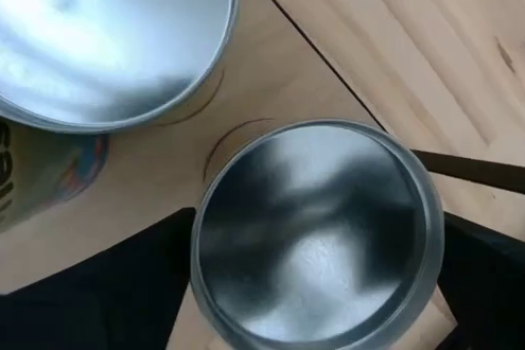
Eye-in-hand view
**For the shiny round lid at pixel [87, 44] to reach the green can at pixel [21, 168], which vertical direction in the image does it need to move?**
down

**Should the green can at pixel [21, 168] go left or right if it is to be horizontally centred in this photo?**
right

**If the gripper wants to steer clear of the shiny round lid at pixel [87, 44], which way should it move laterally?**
right

